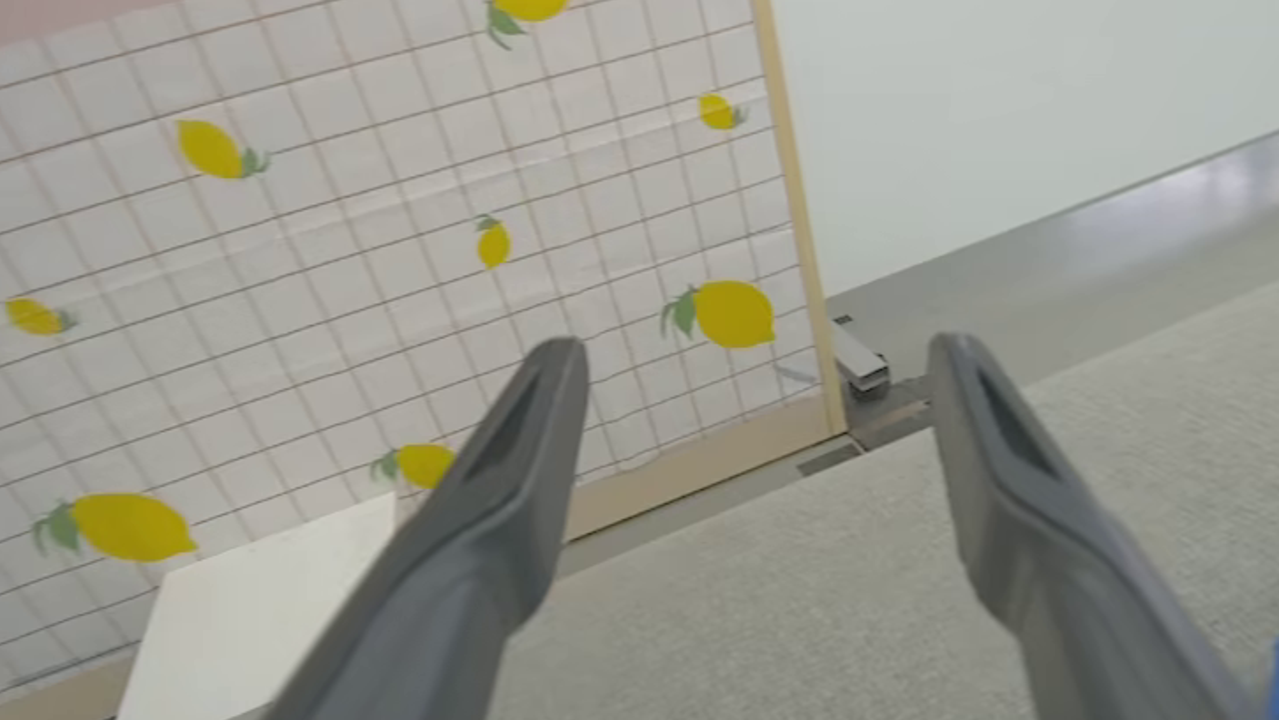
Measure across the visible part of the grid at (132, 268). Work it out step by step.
True span ≈ 47.0 cm
Edge pixels: (62, 35), (218, 550)
Apparent span = √((218 - 62)² + (550 - 35)²) = 538 px
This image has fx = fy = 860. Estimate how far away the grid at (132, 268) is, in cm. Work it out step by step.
Distance = focal length · true span / apparent span = 860 · 47.0 / 538 = 75.1 cm
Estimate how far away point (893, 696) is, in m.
0.286
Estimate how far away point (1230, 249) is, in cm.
118.4
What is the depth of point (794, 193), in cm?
87.3
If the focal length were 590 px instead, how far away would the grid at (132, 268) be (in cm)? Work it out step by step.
Distance = focal length · true span / apparent span = 590 · 47.0 / 538 = 51.5 cm
